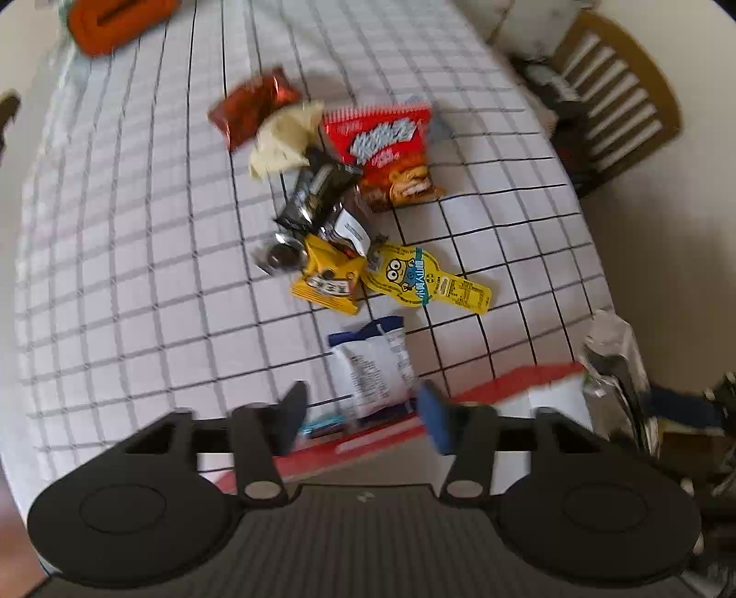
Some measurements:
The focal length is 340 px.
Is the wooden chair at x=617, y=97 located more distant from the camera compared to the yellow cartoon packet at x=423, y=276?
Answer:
Yes
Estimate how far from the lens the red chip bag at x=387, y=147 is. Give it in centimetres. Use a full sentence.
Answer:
The distance between the lens and the red chip bag at x=387, y=147 is 27.9 cm.
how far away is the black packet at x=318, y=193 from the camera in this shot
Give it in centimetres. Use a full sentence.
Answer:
The black packet at x=318, y=193 is at a depth of 27.1 cm.
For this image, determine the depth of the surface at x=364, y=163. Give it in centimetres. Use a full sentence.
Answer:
From where the picture was taken, the surface at x=364, y=163 is about 28.2 cm away.
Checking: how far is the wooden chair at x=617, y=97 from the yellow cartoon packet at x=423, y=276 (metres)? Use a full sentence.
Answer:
The actual distance between the wooden chair at x=617, y=97 and the yellow cartoon packet at x=423, y=276 is close to 0.925 m.
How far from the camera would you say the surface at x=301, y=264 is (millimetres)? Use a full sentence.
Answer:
Seen from the camera, the surface at x=301, y=264 lies at a depth of 292 mm.
